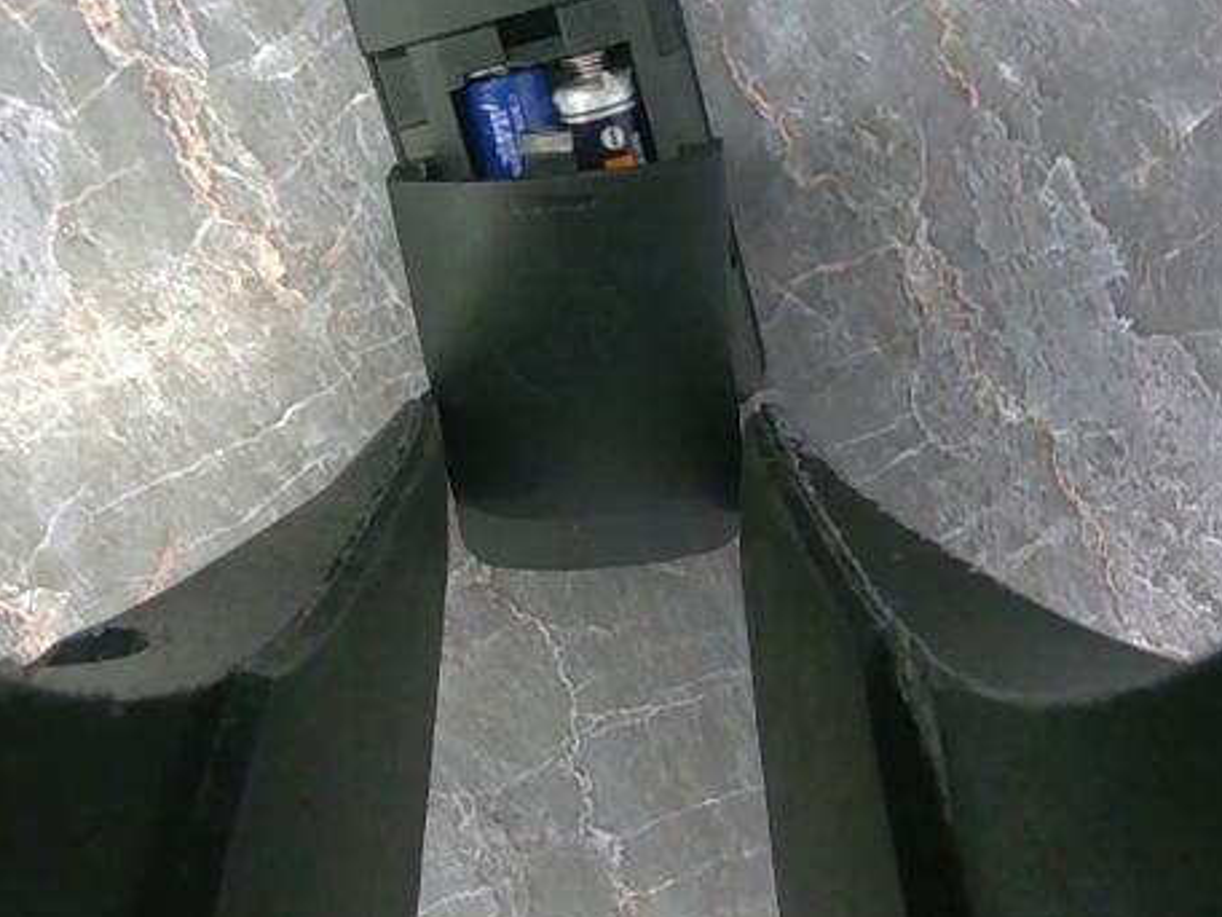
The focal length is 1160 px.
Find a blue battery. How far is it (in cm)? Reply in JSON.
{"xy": [510, 95], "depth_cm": 13.2}
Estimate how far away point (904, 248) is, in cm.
15.7
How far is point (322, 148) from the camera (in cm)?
14.3
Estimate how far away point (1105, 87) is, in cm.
15.5
